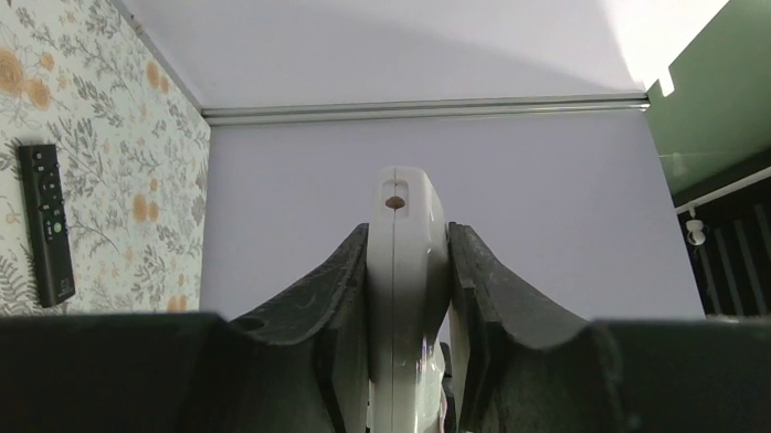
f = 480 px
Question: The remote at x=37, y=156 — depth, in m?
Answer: Maybe 0.427m.

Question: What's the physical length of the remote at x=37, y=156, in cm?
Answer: It's 14.9cm long.

